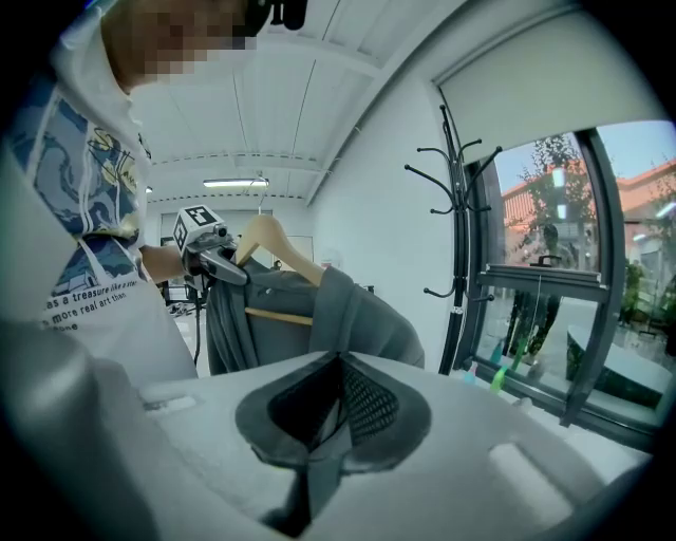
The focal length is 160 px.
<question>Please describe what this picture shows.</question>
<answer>A fisheye view from a gripper-mounted camera shows a person in a printed white shirt beside a dark grey garment on a wooden hanger, in a bright room with a black coat stand and a large window.</answer>
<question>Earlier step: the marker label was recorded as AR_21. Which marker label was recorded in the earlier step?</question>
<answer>The label was AR_21.</answer>
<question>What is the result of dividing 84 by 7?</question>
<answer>Dividing 84 by 7 gives 12.</answer>
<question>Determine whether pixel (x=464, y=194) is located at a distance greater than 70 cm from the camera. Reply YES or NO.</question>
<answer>NO</answer>
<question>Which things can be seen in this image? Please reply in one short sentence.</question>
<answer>The image shows a person, a dark garment, a wooden hanger, a gripper with a black-and-white marker, a black coat stand, a ceiling light and a window.</answer>
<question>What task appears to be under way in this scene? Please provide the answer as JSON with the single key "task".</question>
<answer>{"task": "handling a dark garment on a wooden hanger with hand-held grippers"}</answer>
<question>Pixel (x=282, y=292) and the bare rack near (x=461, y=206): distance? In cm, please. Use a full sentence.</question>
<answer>In the real scene, pixel (x=282, y=292) and the bare rack near (x=461, y=206) are separated by 62.5 cm, point to point.</answer>
